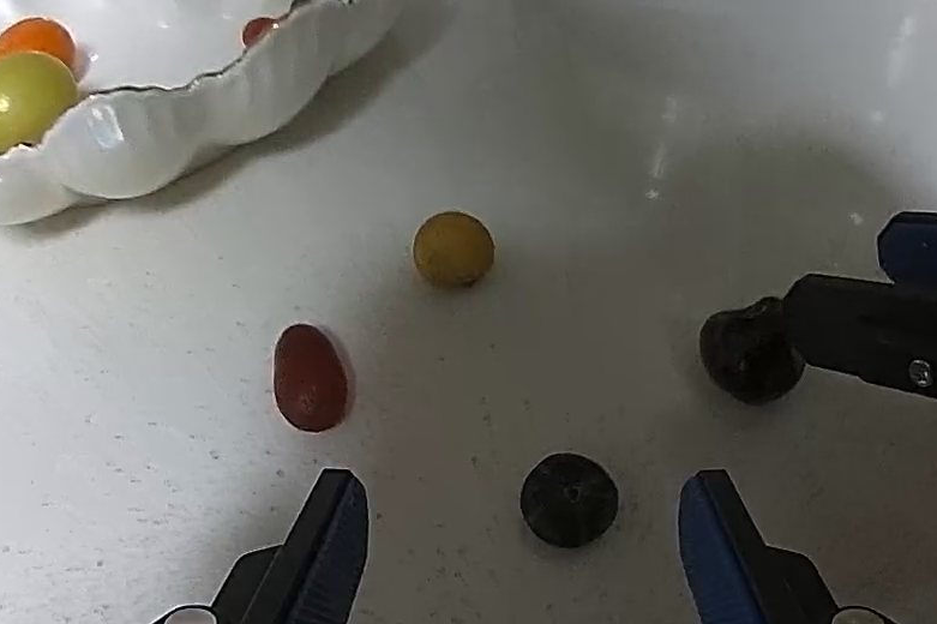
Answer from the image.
Compared with the red oval fruit seen at (306,372), is the small dark round fruit seen at (566,502) further right or left in the photo?
right
Considering only width, is the yellow-brown round fruit seen at (454,247) too wide to pass between fingers opened to 1 centimetre? Answer yes or no.
Yes
With respect to the picture, does the small dark round fruit seen at (566,502) head down or up to reach the red oval fruit seen at (306,372)?
up
Compared to the yellow-brown round fruit seen at (454,247), does the red oval fruit seen at (306,372) lie to the left or the right in this wrist-camera image?
left
Judging by the image, which way, down or up, should the yellow-brown round fruit seen at (454,247) go to reach the small dark round fruit seen at (566,502)?
down
